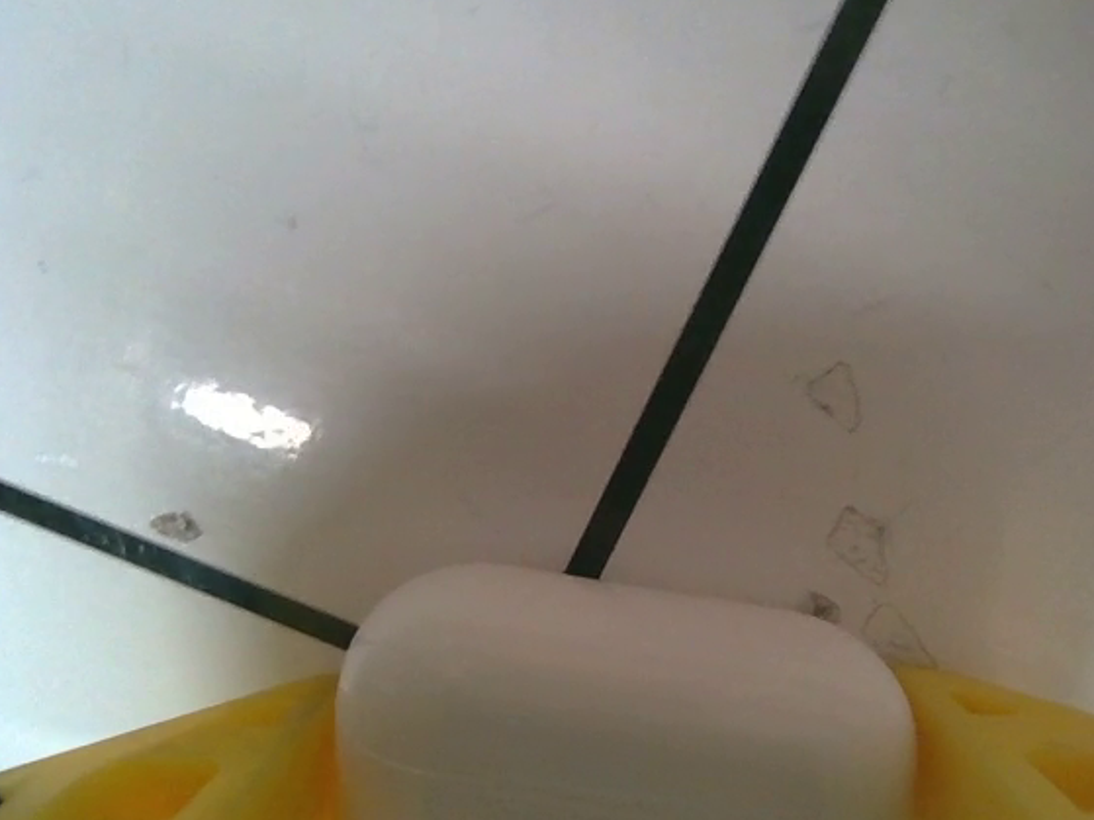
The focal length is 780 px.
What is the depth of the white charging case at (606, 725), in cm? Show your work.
Physical size: about 5.6 cm
Endpoints: (337, 725), (912, 725)
Size in pixels = 912 - 337 = 575 px
Distance from the camera = focal length * physical size / size in pixels = 780 * 5.6 / 575 = 7.6 cm
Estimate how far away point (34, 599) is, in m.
0.091
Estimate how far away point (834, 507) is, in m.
0.085
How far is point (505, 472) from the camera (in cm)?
8.5
